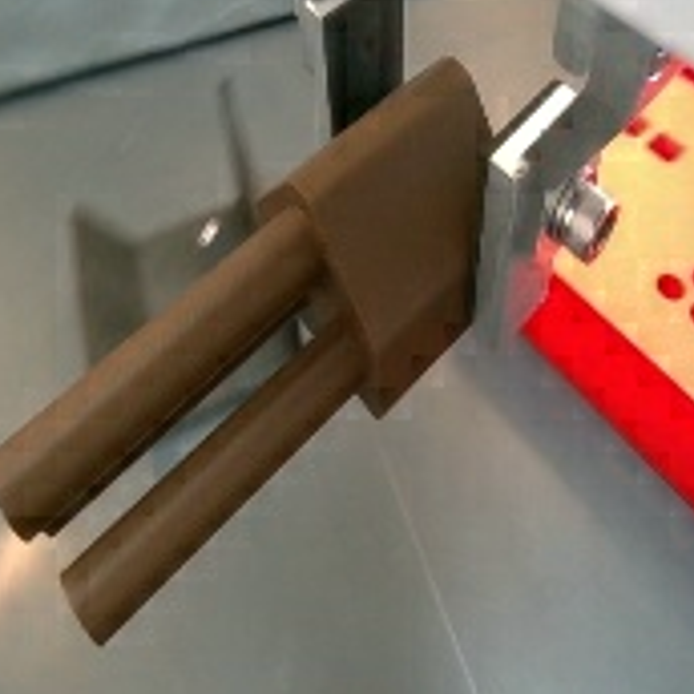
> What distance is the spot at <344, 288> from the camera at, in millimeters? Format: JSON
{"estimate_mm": 113}
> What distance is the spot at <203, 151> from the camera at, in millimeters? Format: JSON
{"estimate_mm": 469}
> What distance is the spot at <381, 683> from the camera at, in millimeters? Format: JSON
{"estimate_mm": 275}
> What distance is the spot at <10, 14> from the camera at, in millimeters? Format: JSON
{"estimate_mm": 509}
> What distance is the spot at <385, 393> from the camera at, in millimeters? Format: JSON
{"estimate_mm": 127}
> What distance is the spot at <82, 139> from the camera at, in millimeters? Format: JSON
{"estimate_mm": 485}
